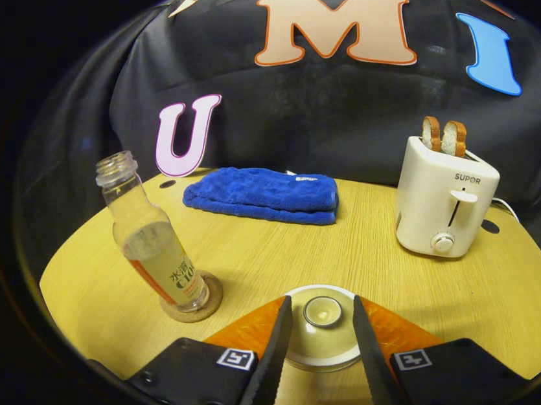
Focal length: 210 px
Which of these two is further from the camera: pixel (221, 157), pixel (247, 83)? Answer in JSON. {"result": "pixel (221, 157)"}
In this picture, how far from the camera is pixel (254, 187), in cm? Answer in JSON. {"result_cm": 45.6}
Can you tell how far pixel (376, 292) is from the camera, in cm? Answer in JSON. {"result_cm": 20.4}
